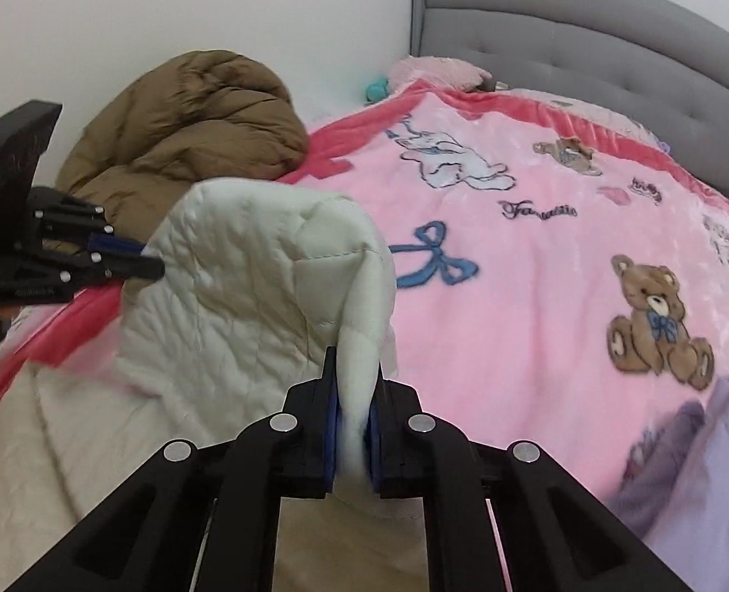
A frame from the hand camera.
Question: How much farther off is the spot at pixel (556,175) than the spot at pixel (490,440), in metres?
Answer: ~0.34 m

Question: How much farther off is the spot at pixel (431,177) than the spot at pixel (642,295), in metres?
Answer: ~0.23 m

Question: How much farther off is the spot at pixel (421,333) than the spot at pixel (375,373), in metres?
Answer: ~0.24 m

